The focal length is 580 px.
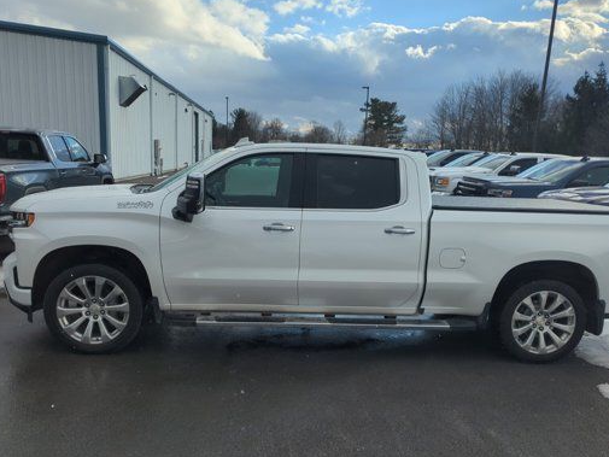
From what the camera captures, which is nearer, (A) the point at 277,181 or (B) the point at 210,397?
(B) the point at 210,397

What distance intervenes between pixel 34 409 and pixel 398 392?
8.62 feet

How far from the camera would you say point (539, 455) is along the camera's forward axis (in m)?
3.55

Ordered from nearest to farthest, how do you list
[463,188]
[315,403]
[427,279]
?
[315,403], [427,279], [463,188]

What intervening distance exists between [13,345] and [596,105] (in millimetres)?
50228

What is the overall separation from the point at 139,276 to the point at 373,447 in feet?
8.55

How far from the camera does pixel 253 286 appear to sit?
4.89m

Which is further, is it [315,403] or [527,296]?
[527,296]

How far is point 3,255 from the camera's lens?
9.56 m

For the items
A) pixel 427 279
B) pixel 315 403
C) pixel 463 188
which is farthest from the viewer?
pixel 463 188

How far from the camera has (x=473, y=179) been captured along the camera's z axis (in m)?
12.2

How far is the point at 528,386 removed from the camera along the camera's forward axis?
15.3 feet

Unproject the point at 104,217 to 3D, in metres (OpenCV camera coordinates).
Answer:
(-1.66, -0.09, 4.81)

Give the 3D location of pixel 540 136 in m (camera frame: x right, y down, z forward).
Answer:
(19.46, -7.53, 48.27)

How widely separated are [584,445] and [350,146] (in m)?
2.91

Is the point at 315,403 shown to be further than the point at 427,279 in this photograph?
No

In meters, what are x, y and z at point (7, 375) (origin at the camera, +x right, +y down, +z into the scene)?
(-2.32, 1.15, 4.49)

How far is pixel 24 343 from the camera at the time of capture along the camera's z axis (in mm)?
5250

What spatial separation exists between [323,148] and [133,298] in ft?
6.82

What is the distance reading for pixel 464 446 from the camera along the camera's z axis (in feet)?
11.9

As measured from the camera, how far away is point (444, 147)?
58835mm

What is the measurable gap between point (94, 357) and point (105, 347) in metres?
0.12

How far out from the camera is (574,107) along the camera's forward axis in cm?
4758
